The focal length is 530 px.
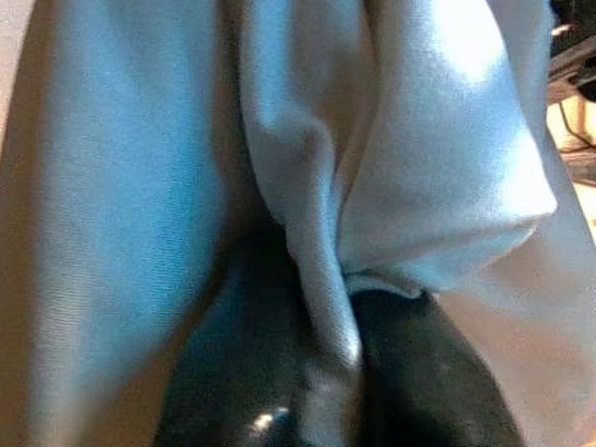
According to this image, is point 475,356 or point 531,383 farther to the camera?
point 531,383

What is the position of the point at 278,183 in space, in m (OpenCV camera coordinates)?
(-0.003, -0.006, 0.076)

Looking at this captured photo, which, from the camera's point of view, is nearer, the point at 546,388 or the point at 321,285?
the point at 321,285

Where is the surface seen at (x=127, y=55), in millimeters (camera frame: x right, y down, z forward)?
(-25, -25, 76)

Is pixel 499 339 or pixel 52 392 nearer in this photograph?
pixel 52 392

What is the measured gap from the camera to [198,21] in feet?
0.251

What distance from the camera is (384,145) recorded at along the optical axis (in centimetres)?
6.6

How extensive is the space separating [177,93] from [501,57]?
0.150 feet

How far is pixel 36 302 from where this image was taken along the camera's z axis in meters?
0.073

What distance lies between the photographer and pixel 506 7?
0.275 ft

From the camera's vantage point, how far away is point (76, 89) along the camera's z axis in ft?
0.241

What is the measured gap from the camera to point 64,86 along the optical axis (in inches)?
2.89

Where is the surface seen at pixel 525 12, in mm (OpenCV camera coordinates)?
(37, -35, 86)

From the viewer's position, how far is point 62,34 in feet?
0.243

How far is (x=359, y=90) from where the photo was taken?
69 millimetres

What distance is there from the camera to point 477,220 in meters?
0.067

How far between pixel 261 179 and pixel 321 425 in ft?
0.114

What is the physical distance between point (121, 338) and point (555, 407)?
0.299ft

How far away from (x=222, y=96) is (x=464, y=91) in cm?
3.5
